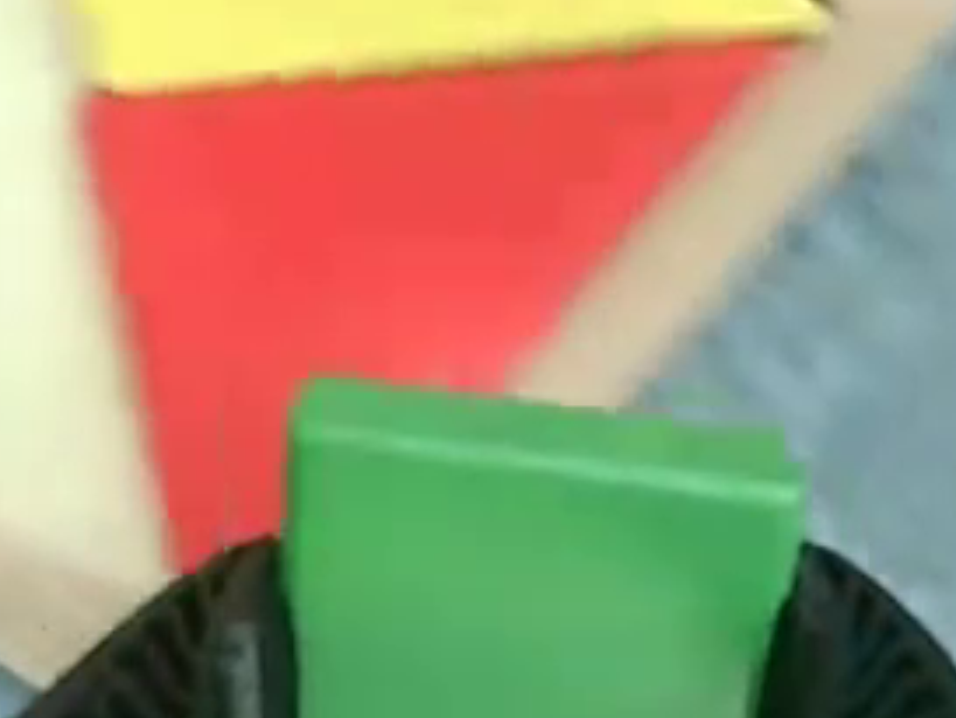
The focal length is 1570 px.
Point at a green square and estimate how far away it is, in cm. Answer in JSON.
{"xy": [537, 628], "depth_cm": 11.8}
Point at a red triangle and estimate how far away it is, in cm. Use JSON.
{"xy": [397, 246], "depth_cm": 15.6}
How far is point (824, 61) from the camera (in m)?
0.150
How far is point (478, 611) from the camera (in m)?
0.118
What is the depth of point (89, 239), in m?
0.164
